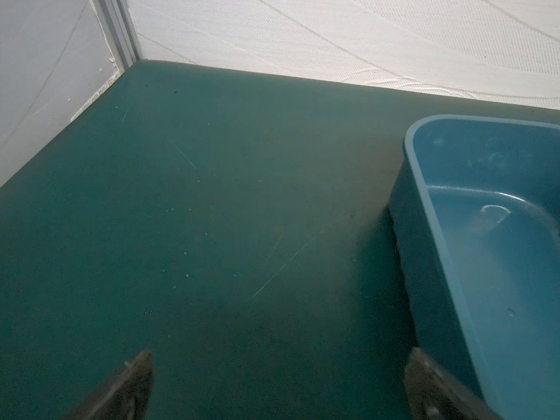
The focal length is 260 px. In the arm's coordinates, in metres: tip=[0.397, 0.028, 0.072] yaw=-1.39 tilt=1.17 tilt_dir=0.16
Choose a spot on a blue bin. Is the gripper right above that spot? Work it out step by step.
Blue bin: pixel (520, 201)
Where the gripper would land: (275, 394)
Error right in the image ≈ 0.218 m
Error up in the image ≈ 0.136 m
Image right, in the arm's axes = (cos(yaw), sin(yaw)) = (cos(-1.39), sin(-1.39)) = (0.180, -0.984)
Image up, in the arm's axes = (-sin(yaw), cos(yaw)) = (0.984, 0.180)
Move = error right × image right + error up × image up = 0.218 × (0.180, -0.984) + 0.136 × (0.984, 0.180) = (0.173, -0.190) m
Target = tip + move = (0.397, 0.028) + (0.173, -0.190) = (0.570, -0.162) m
Length of the move = √(0.173² + (-0.190)²) = 0.257 m
Lined up (within 0.02 m)? 0.257 ≥ 0.02, so no
